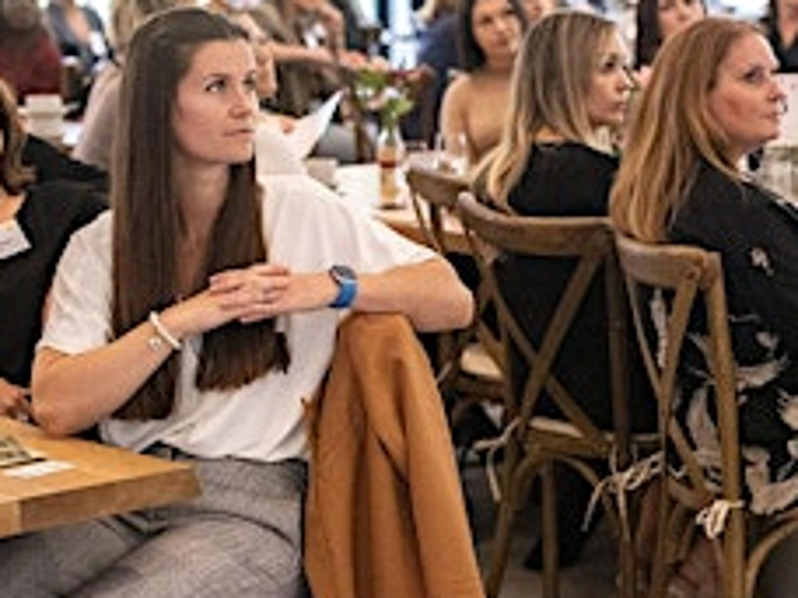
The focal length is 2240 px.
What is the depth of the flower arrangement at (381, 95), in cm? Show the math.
Endpoints: (348, 92), (420, 92)
True size: about 19.6 cm
Size in the image = 420 - 348 = 72 px
Depth = focal length * true size / size in the image = 2240 * 19.6 / 72 = 609.8 cm
